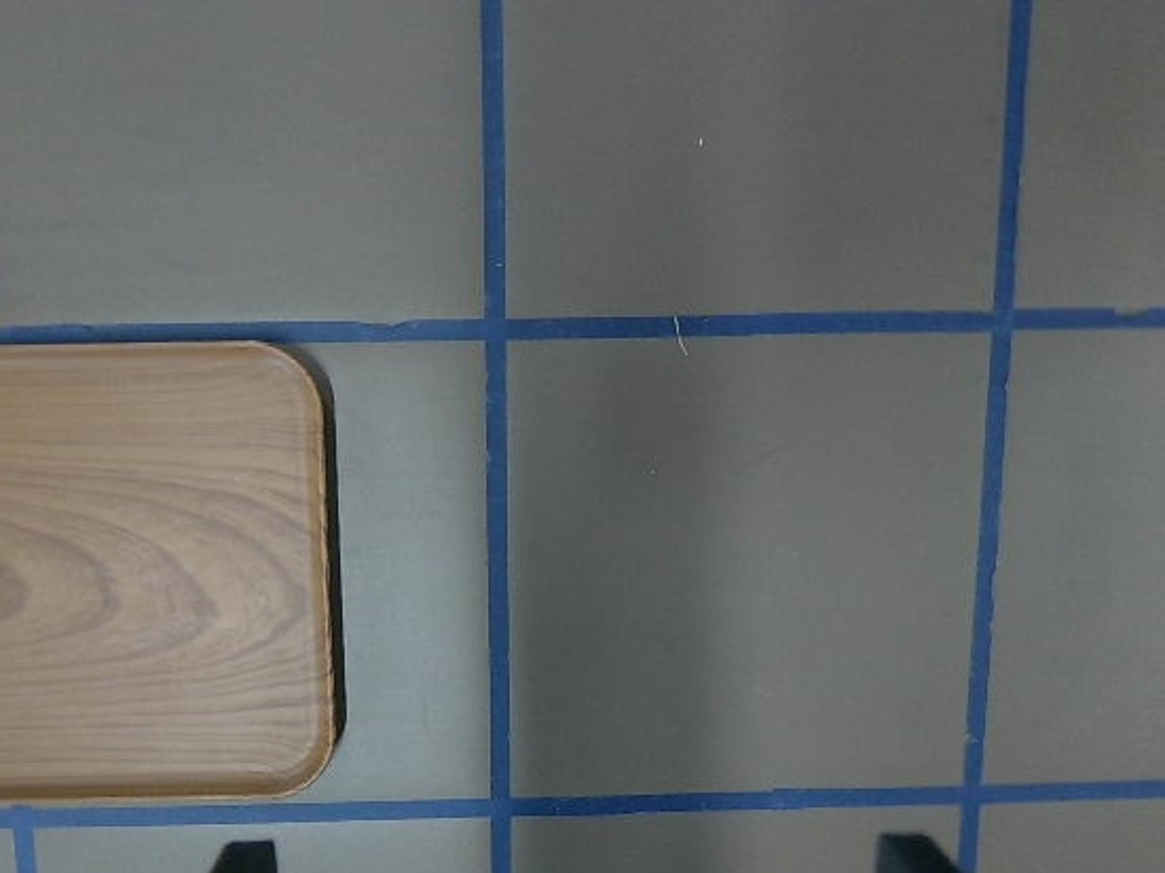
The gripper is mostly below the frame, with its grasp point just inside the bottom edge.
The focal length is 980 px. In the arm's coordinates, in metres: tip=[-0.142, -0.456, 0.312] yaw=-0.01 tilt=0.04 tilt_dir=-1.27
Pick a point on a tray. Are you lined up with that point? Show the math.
Tray: pixel (72, 537)
Going straight down, the gripper lands at: (512, 534)
Error right in the picture ≈ -0.213 m
Error up in the picture ≈ 0.002 m
Picture right, in the arm's axes = (cos(yaw), sin(yaw)) = (cos(-0.01), sin(-0.01)) = (1.000, -0.010)
Picture up, in the arm's axes = (-sin(yaw), cos(yaw)) = (0.010, 1.000)
Move = error right × picture right + error up × picture up = -0.213 × (1.000, -0.010) + 0.002 × (0.010, 1.000) = (-0.213, 0.004) m
New position = tip + move = (-0.142, -0.456) + (-0.213, 0.004) = (-0.355, -0.452) m
Distance to move = √((-0.213)² + 0.004²) = 0.213 m
Lined up (within 0.02 m)? 0.213 ≥ 0.02, so no
